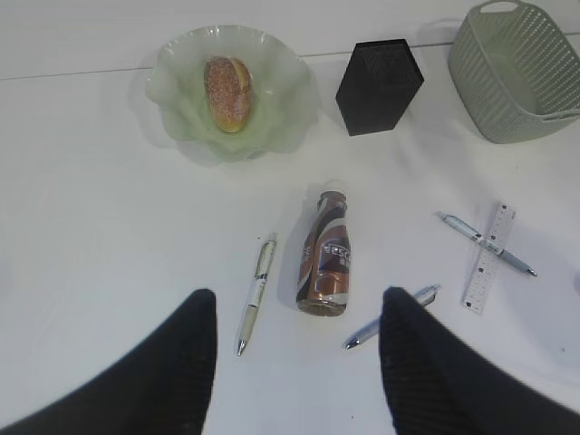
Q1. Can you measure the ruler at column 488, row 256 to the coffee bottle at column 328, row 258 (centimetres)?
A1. About 23.9 centimeters

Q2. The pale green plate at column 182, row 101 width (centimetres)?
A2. About 20.9 centimeters

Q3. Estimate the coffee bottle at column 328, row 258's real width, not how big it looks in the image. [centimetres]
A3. About 5.4 centimeters

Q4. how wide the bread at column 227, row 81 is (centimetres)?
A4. About 5.8 centimeters

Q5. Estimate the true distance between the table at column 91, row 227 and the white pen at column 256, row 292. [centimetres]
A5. About 20.7 centimeters

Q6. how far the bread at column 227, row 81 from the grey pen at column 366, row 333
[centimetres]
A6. About 35.2 centimeters

